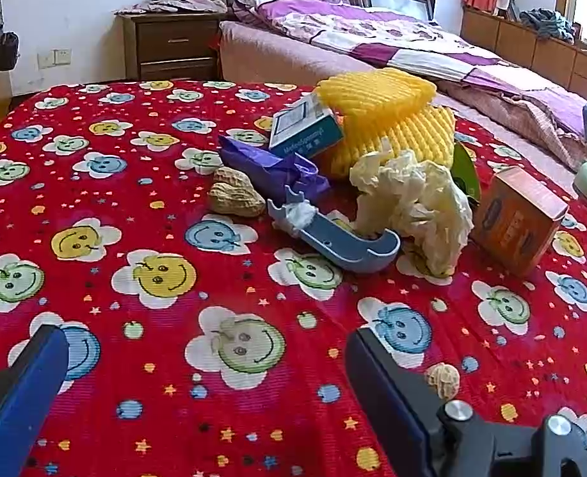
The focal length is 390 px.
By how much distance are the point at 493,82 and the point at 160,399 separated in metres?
1.11

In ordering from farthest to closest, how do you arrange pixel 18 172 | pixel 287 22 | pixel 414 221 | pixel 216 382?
pixel 287 22, pixel 18 172, pixel 414 221, pixel 216 382

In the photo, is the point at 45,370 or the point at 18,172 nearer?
the point at 45,370

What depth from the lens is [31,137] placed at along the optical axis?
0.899 feet

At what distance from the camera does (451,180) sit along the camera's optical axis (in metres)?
0.19

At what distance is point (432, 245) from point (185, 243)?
5.11 inches

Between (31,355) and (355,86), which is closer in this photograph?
(31,355)

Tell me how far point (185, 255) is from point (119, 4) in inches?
79.93

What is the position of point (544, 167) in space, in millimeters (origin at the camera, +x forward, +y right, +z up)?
(704, 544, 138)

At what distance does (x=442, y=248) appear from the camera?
20.1 centimetres

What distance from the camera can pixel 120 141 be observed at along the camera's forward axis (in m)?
0.28

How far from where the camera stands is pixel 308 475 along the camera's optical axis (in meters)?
0.11

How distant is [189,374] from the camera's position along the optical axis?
5.38 inches

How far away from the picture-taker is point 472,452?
0.209ft

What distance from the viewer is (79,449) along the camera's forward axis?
10.3 centimetres

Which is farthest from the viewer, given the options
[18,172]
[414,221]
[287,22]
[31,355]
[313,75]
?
[287,22]

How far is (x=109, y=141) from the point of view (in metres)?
0.28

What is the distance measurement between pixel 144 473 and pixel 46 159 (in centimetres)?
24.2

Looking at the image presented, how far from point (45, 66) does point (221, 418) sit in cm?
211.5

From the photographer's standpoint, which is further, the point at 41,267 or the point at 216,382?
the point at 41,267

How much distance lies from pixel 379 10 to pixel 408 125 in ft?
7.56

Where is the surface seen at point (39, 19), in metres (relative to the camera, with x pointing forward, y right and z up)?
(1.419, -1.198, 1.100)

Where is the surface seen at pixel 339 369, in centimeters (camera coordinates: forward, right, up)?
(15.0, 2.0, -5.1)
